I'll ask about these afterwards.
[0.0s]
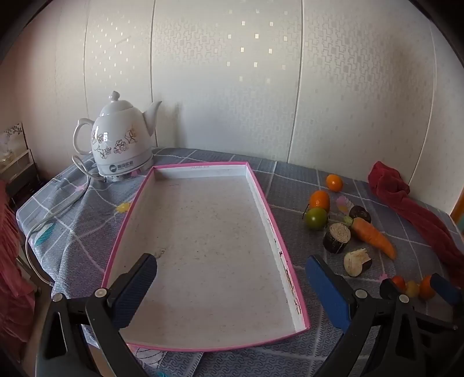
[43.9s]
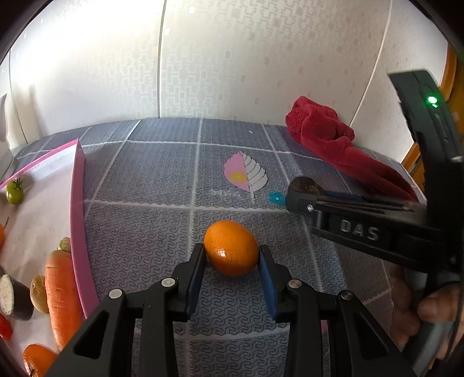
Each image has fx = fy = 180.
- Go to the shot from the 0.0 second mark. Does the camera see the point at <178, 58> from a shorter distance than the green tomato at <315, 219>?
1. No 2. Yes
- 1
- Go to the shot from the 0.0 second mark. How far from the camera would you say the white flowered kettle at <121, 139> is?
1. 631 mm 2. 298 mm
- 2
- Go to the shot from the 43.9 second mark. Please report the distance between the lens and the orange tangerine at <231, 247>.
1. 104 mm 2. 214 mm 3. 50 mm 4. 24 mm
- 1
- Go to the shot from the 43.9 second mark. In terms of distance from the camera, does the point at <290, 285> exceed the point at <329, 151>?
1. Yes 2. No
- 2
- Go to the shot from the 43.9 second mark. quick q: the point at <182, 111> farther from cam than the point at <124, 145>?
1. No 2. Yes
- 2
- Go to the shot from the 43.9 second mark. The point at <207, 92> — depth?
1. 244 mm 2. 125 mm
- 1
